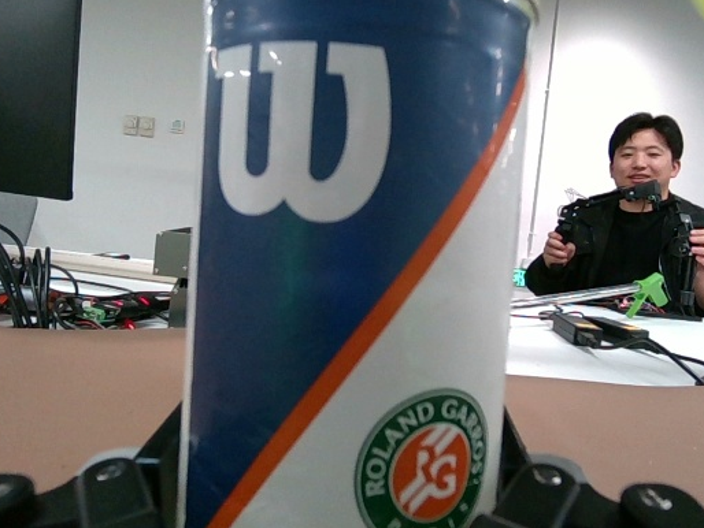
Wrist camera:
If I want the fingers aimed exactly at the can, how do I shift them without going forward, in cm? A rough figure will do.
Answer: right 1 cm and up 7 cm
